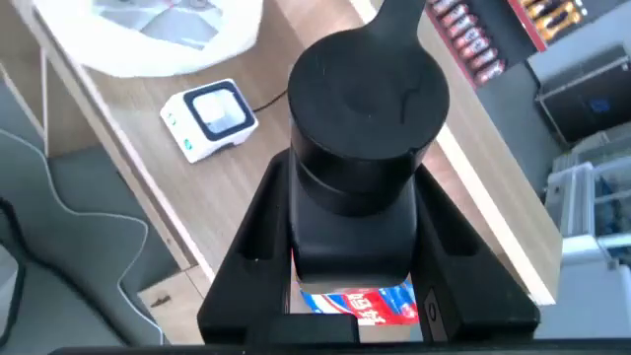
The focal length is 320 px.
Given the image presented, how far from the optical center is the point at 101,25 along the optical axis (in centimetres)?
41.1

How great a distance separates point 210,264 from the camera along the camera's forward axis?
0.429 meters
